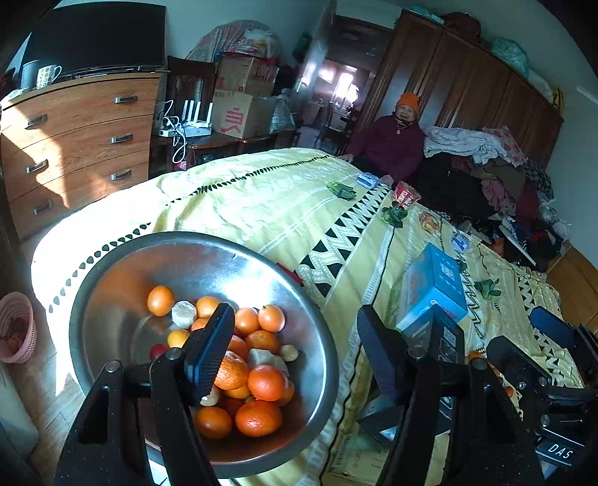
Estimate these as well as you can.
What distance is the point at (428, 152) from the camera at in m? Use a full sentence.
Answer: Measured from the camera, the point at (428, 152) is 1.340 m away.
Who is nearer to the camera, the point at (227, 85) or the point at (338, 372)? Use a full sentence.
Answer: Of the two, the point at (227, 85) and the point at (338, 372), the one nearest the camera is the point at (338, 372).
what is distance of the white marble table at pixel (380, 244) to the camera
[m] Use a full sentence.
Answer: I don't see any white marble table in this image.
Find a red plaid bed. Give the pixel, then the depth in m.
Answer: There isn't a red plaid bed in this view.
Point to a bed, then give the depth in m.
Answer: (269, 209), 0.562 m
